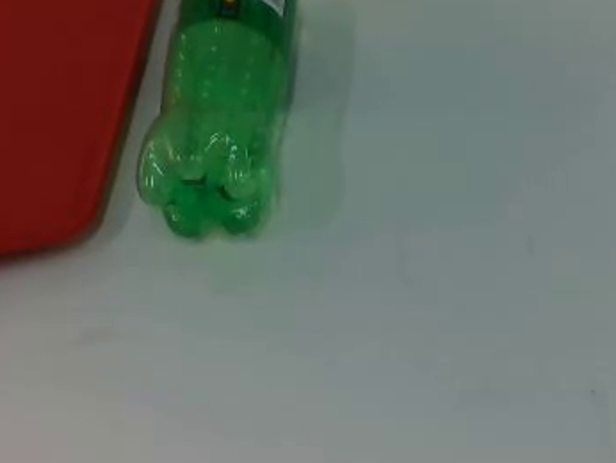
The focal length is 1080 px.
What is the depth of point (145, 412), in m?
0.452
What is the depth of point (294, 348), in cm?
47.1
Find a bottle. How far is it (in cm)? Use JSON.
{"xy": [207, 168], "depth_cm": 48.7}
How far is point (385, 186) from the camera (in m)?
0.534
